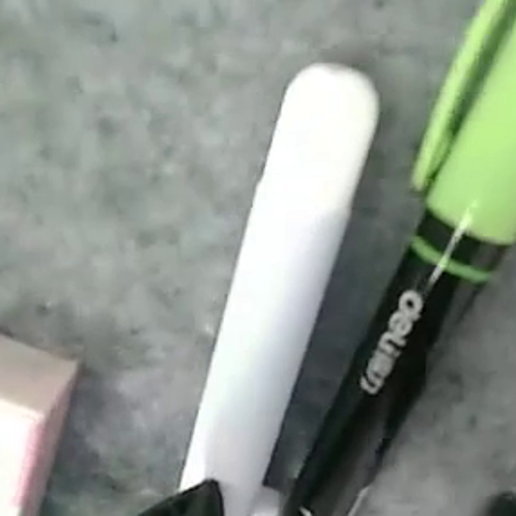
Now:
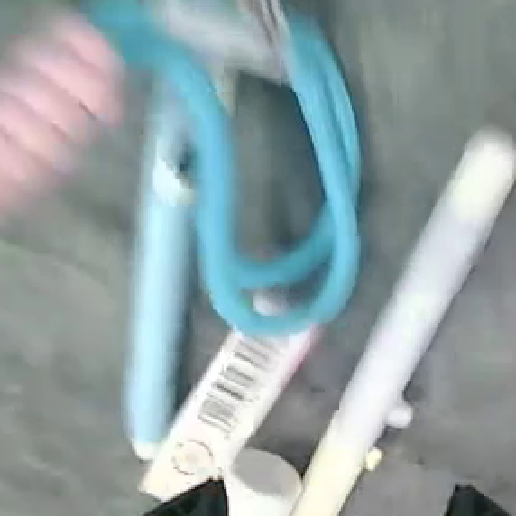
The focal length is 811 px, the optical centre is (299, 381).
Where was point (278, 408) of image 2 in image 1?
[54, 512]
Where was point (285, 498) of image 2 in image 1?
out of view
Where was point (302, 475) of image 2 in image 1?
out of view
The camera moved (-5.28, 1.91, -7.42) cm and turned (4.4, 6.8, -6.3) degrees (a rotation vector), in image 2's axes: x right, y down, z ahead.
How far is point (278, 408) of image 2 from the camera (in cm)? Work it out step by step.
Same point in image 1: (54, 512)
Lens distortion: small
With the camera's turn undone = (54, 512) rotated by (-4.4, -6.8, 6.3) degrees = (-77, 549)
Parallax in x = -77 - 278 = -355 px
Pixels from centre = -77 - 299 = -376 px
Depth = (focal length * move right - pixels from centre * move ahead) / parallax = (811 * (-5.28) - (-376) * (-7.42)) / (-355) = (-4282.08 - 2789.92) / (-355) = -7072 / (-355) = 19.9 cm
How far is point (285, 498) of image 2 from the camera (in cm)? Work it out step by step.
Same point in image 1: out of view, so can't triangulate
Depth ≈ 19.6 cm
